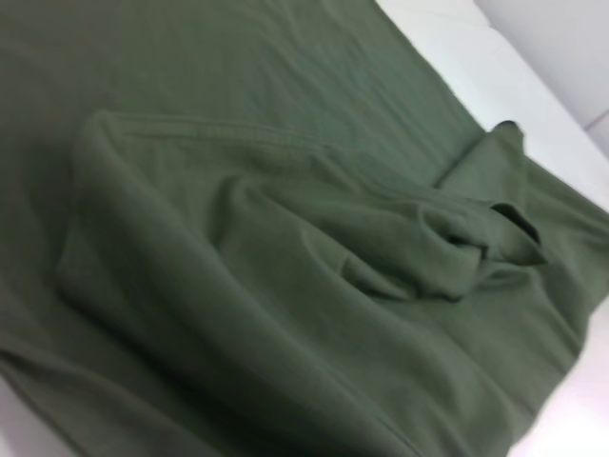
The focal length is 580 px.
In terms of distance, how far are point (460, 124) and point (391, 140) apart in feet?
0.42

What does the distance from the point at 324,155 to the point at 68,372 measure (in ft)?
0.73

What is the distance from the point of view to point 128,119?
288 mm

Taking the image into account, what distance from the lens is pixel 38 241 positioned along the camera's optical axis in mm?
223

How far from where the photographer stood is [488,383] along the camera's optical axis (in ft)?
1.08

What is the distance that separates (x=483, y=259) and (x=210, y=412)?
26.1 centimetres

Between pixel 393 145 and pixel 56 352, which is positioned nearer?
pixel 56 352

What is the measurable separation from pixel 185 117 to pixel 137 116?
0.03m

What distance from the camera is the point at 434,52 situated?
636 mm

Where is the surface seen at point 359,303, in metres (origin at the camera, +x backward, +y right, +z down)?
(-0.296, 0.031, 0.036)

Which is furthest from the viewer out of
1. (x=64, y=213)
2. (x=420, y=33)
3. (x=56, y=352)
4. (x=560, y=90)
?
(x=560, y=90)

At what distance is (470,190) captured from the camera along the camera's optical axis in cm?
47.1

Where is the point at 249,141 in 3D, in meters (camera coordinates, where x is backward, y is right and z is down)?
(-0.335, -0.028, -0.053)

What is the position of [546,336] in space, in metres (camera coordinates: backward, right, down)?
(-0.404, 0.172, 0.072)

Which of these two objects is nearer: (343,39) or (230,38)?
(230,38)

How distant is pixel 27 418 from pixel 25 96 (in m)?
0.14

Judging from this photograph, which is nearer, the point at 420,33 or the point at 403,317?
the point at 403,317

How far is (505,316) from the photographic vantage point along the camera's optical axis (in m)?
0.39

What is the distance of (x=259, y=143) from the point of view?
0.34 m

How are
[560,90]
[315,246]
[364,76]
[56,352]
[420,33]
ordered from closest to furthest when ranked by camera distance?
1. [56,352]
2. [315,246]
3. [364,76]
4. [420,33]
5. [560,90]

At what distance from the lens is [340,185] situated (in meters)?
0.36

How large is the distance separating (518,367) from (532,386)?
0.045ft

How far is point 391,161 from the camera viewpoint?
0.43 m
